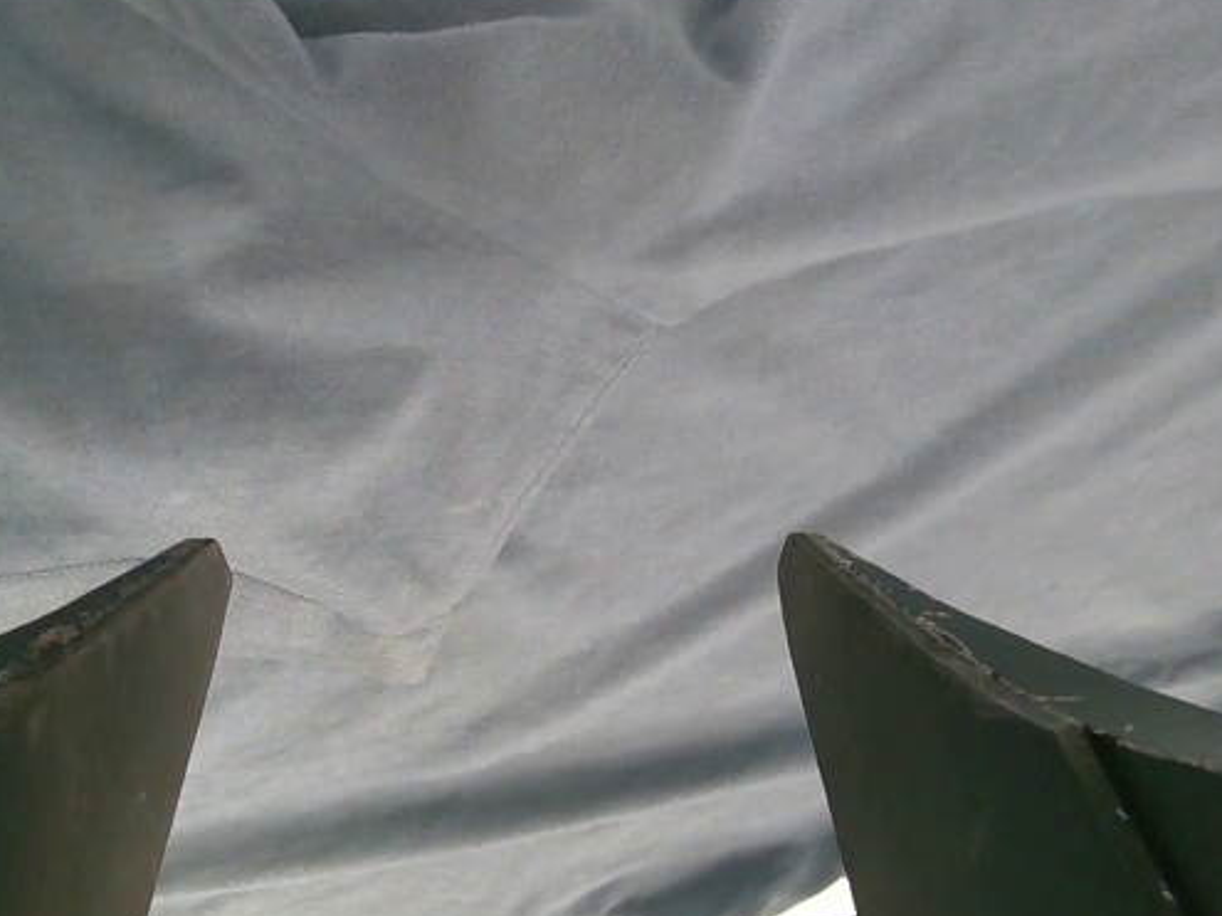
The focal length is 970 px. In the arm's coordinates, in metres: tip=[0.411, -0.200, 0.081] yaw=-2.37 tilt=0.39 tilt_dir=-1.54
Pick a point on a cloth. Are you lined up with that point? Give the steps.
Cloth: pixel (527, 216)
Where the gripper would land: (414, 361)
Offset right in the image: about 0.024 m
Offset up in the image: about 0.029 m
Image right, in the arm's axes = (cos(yaw), sin(yaw)) = (cos(-2.37), sin(-2.37)) = (-0.717, -0.697)
Image up, in the arm's axes = (-sin(yaw), cos(yaw)) = (0.697, -0.717)
Move = offset right * image right + offset up * image up = 0.024 * (-0.717, -0.697) + 0.029 * (0.697, -0.717) = (0.003, -0.038) m
New position = tip + move = (0.411, -0.200) + (0.003, -0.038) = (0.414, -0.238) m
Distance to move = sqrt(0.003^2 + (-0.038)^2) = 0.038 m
Lined up (within 0.02 m)? 0.038 >= 0.02, so no
